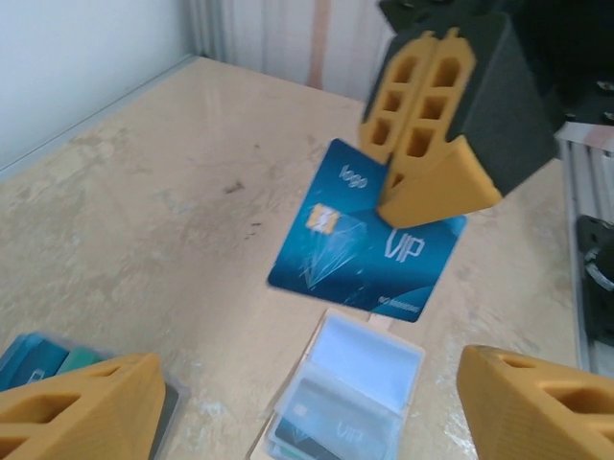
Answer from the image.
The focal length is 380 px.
Query: What's the distance to the flat card holder seen at (345, 393) from the camera position?
(A) 19.5 cm
(B) 33.1 cm
Result: B
Query: What's the distance to the thin plastic credit card seen at (360, 244) from the camera position?
(A) 7.8 cm
(B) 2.5 cm
(C) 13.8 cm
(D) 4.4 cm
Result: C
Query: What's the distance to the surface at (129, 142) from the camera position?
(A) 264.2 cm
(B) 94.0 cm
(C) 56.0 cm
(D) 157.5 cm
Result: C
Query: What's the distance to the surface at (67, 193) from the camera position?
(A) 181.4 cm
(B) 48.0 cm
(C) 93.3 cm
Result: B
